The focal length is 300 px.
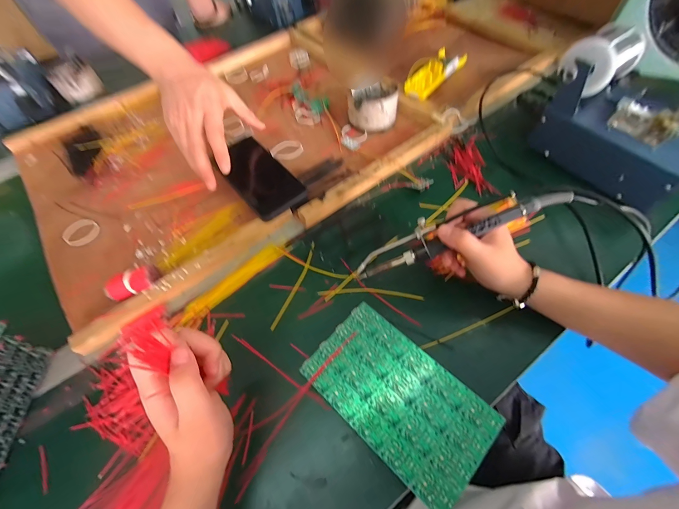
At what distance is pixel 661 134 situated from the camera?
0.37m

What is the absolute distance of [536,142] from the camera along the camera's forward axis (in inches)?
18.15

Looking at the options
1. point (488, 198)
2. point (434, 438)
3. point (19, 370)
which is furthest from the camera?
point (488, 198)

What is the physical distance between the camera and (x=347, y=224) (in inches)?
16.83

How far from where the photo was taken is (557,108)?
41.3 centimetres

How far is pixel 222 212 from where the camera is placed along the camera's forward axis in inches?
17.53

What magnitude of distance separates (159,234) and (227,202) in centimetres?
10.6

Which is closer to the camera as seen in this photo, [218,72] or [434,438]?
[434,438]

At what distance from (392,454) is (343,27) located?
0.78m

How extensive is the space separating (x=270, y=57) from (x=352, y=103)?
12.48 inches

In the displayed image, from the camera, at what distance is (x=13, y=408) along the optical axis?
30.8 cm

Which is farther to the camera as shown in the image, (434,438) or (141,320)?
(141,320)

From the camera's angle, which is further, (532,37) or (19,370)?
(532,37)

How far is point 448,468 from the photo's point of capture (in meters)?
0.27

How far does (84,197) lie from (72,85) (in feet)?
1.13

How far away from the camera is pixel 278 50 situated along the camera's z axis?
2.239 ft

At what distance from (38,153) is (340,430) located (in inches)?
27.38

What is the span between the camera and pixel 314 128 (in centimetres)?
53.9

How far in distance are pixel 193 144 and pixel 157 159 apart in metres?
0.16

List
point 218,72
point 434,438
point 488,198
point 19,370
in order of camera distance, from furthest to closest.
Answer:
point 218,72
point 488,198
point 19,370
point 434,438

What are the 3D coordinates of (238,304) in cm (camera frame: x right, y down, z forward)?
(-12.5, 6.2, 37.5)

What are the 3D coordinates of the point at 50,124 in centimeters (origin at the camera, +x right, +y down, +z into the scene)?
(-55.2, -24.8, 57.5)

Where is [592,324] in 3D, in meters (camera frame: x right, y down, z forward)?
(0.260, 0.072, 0.310)
